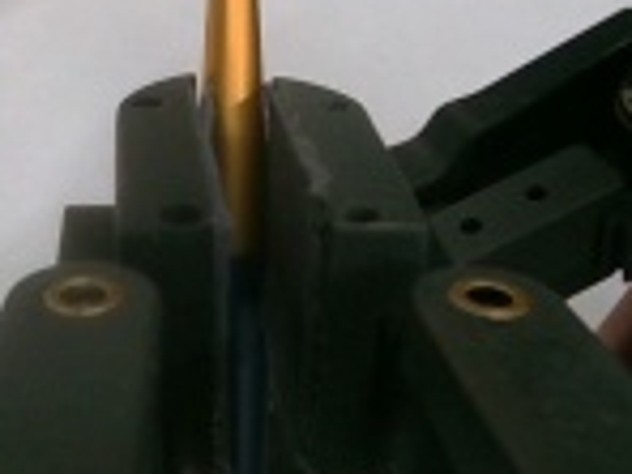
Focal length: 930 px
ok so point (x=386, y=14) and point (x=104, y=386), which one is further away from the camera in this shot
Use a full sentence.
Depth comparison of point (x=386, y=14) and point (x=104, y=386): the farther is point (x=386, y=14).
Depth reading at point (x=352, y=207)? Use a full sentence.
Point (x=352, y=207) is at a depth of 8.8 cm.
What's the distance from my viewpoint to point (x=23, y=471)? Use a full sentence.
Point (x=23, y=471) sits 5.8 cm from the camera.
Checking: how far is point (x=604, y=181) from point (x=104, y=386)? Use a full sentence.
The 3D distance between point (x=604, y=181) and point (x=104, y=386) comes to 8.9 cm.
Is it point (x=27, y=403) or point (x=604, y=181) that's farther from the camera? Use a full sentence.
Depth comparison of point (x=27, y=403) and point (x=604, y=181): the farther is point (x=604, y=181).
